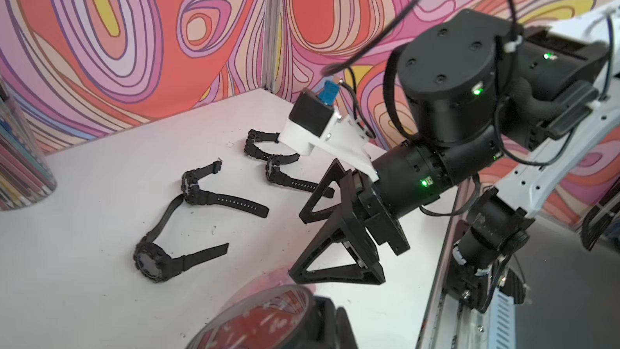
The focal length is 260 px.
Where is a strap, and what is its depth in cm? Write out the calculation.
Location: (224, 200)
Edges: (207, 197), (268, 211)
Apparent size = sqrt((268 - 207)**2 + (211 - 197)**2) = 63 px
Actual size ~ 10.9 cm
Distance from the camera = focal length * actual size / apparent size = 260 * 10.9 / 63 = 45.0 cm
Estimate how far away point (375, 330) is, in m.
0.372
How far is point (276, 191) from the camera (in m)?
0.539
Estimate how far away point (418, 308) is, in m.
0.412
